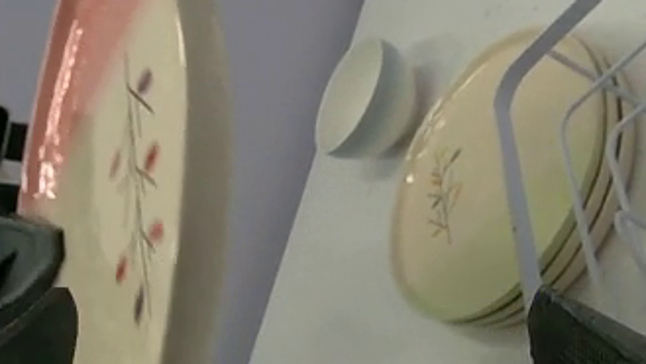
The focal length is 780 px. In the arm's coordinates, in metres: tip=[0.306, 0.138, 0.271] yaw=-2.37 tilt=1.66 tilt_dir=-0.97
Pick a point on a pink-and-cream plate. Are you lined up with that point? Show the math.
Pink-and-cream plate: at (128, 138)
Going straight down, the gripper lands: right of the picture
Gap right in the picture: about -0.056 m
Gap up in the picture: about 0.096 m
Picture right, in the arm's axes = (cos(yaw), sin(yaw)) = (cos(-2.37), sin(-2.37)) = (-0.717, -0.697)
Picture up, in the arm's axes = (-sin(yaw), cos(yaw)) = (0.697, -0.717)
Move = gap right * picture right + gap up * picture up = -0.056 * (-0.717, -0.697) + 0.096 * (0.697, -0.717) = (0.107, -0.030) m
New position = tip + move = (0.306, 0.138) + (0.107, -0.030) = (0.413, 0.108) m
Distance to move = sqrt(0.107^2 + (-0.030)^2) = 0.111 m
Lined up (within 0.02 m)? 0.111 >= 0.02, so no
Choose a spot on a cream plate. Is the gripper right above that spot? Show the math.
Cream plate: at (452, 241)
Going straight down, the gripper lands: right of the picture
Gap right in the picture: about -0.174 m
Gap up in the picture: about 0.285 m
Picture right, in the arm's axes = (cos(yaw), sin(yaw)) = (cos(-2.37), sin(-2.37)) = (-0.717, -0.697)
Picture up, in the arm's axes = (-sin(yaw), cos(yaw)) = (0.697, -0.717)
Move = gap right * picture right + gap up * picture up = -0.174 * (-0.717, -0.697) + 0.285 * (0.697, -0.717) = (0.323, -0.083) m
New position = tip + move = (0.306, 0.138) + (0.323, -0.083) = (0.629, 0.055) m
Distance to move = sqrt(0.323^2 + (-0.083)^2) = 0.333 m
Lined up (within 0.02 m)? 0.333 >= 0.02, so no
